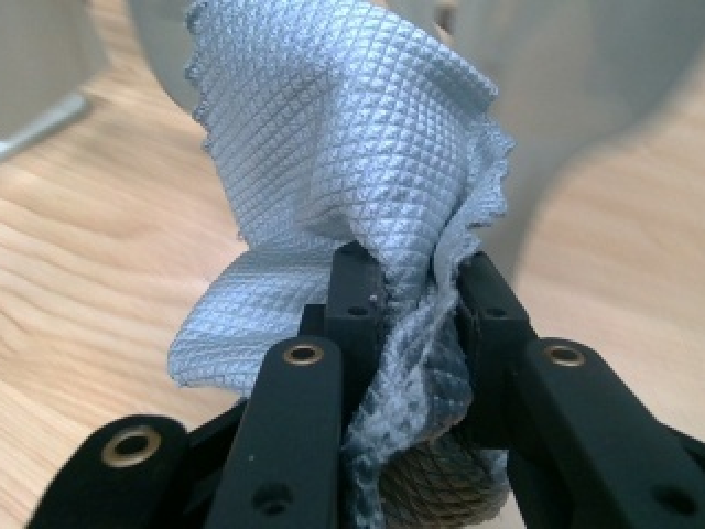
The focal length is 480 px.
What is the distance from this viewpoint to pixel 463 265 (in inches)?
3.83

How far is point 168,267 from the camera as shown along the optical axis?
0.696 ft

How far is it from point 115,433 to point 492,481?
6.3cm

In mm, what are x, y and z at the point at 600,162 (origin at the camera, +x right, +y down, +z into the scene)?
(131, -54, 247)

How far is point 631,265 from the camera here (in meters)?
0.21

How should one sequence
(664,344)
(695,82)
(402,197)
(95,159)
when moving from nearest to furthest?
1. (402,197)
2. (664,344)
3. (95,159)
4. (695,82)

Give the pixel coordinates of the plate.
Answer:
(595, 76)

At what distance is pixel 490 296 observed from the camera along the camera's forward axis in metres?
0.09

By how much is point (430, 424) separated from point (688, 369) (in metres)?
0.16

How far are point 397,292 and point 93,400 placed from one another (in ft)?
0.46

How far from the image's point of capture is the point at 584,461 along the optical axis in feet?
0.17

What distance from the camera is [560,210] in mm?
228

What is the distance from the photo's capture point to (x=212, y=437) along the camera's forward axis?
0.07 meters

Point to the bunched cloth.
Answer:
(340,144)

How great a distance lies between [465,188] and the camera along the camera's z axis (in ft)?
0.34

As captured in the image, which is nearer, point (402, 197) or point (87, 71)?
point (402, 197)

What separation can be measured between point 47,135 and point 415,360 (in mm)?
271

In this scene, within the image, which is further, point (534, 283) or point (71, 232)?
point (71, 232)

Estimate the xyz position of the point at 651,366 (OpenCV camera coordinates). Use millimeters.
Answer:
(116, 40, 181)
